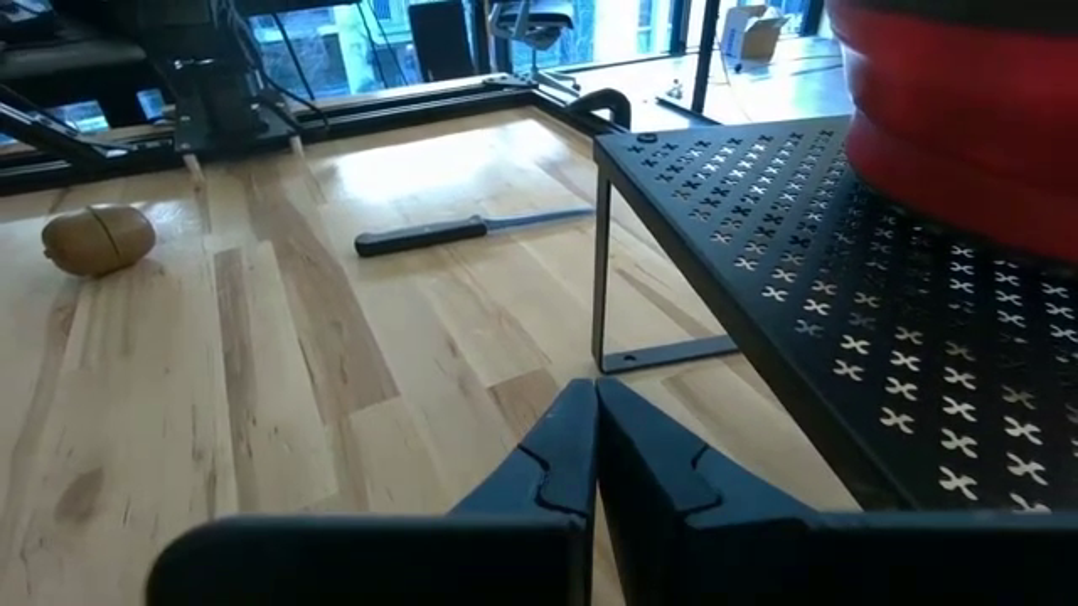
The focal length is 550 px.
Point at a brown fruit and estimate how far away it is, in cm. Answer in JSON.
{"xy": [98, 238], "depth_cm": 39.7}
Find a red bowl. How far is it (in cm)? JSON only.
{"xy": [960, 64], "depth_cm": 13.9}
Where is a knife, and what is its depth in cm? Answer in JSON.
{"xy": [432, 234], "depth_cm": 44.6}
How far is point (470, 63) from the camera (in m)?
3.09
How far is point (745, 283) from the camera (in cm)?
15.8
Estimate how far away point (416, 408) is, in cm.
30.4
